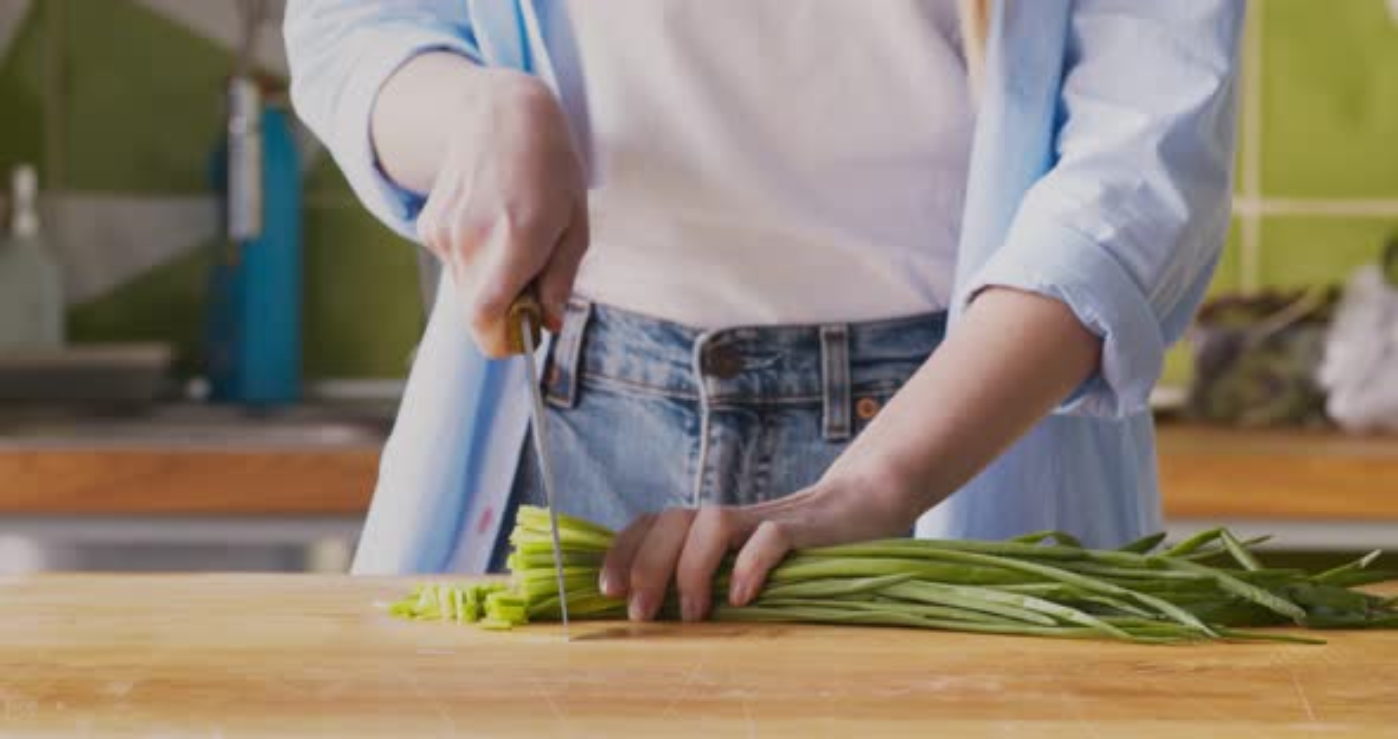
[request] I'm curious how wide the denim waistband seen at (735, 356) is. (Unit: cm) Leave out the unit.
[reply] 4
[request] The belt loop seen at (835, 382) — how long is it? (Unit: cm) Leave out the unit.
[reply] 7
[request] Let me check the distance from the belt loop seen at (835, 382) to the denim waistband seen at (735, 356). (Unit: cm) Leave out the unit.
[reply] 6
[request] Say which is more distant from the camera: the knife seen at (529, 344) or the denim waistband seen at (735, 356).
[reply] denim waistband
